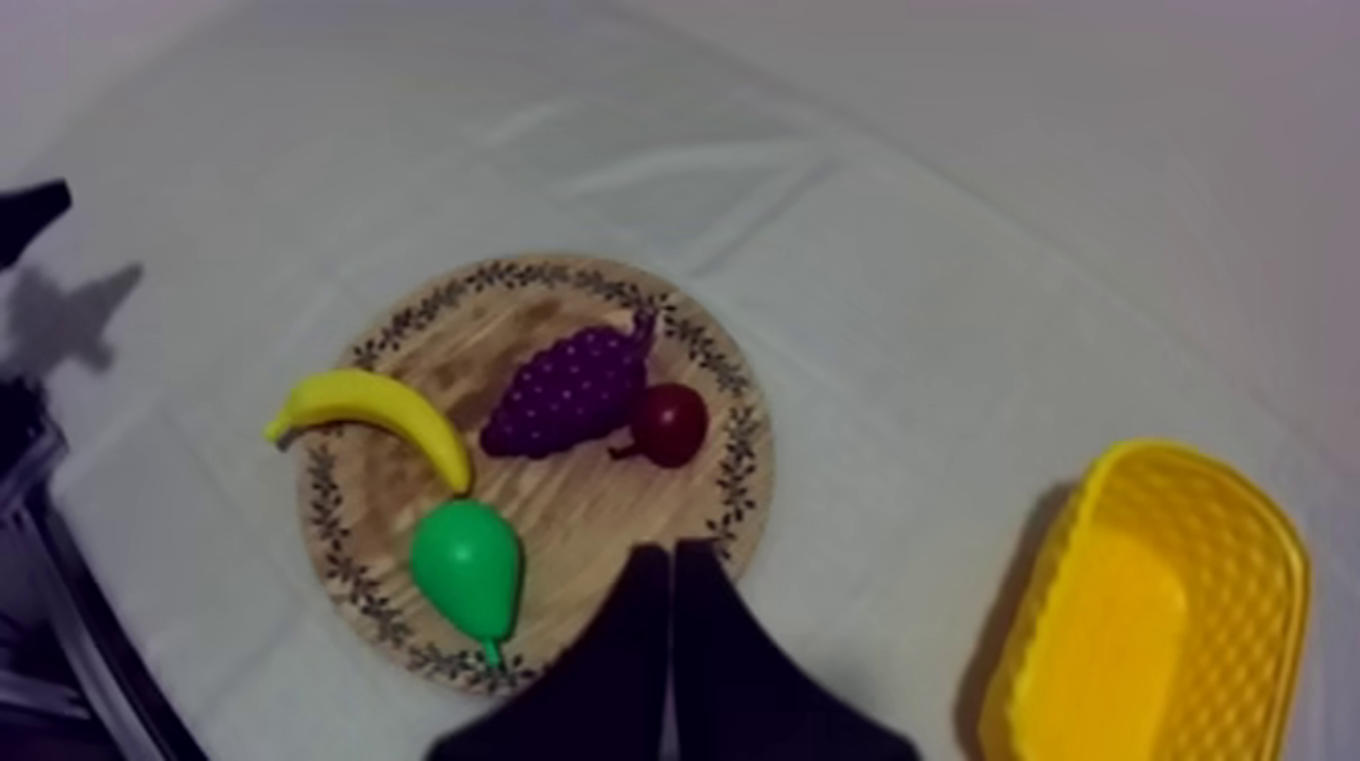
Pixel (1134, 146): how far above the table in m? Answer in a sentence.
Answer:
Its height is 0.096 m.
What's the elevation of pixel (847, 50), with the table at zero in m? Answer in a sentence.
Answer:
It's 0.044 m up.
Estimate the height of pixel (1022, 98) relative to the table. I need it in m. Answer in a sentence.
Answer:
Its height is 0.081 m.
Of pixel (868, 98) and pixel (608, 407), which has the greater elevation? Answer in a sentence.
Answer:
It's pixel (608, 407).
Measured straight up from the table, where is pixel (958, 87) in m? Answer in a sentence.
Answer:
It's 0.061 m up.
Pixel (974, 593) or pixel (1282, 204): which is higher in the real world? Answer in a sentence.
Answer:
It's pixel (1282, 204).
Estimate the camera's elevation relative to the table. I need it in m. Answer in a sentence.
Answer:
It's 0.450 m up.
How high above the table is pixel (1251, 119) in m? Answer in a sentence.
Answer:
Its height is 0.172 m.
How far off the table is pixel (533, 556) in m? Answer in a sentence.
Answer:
Its height is 0.000 m.
